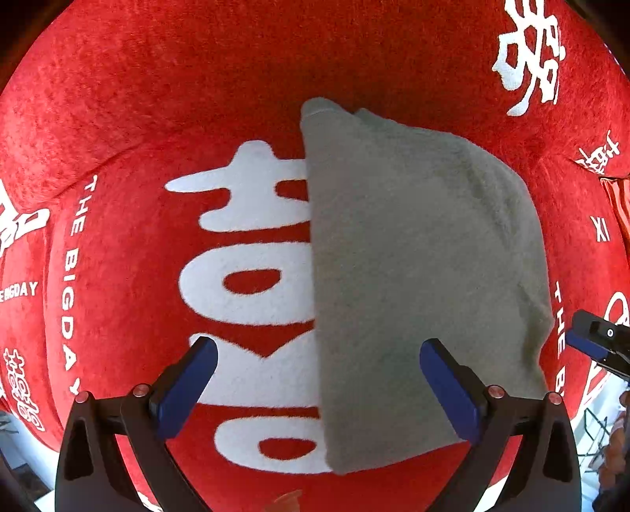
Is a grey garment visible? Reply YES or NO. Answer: YES
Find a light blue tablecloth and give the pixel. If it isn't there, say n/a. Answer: n/a
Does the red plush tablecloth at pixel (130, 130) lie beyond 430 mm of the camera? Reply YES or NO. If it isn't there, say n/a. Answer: NO
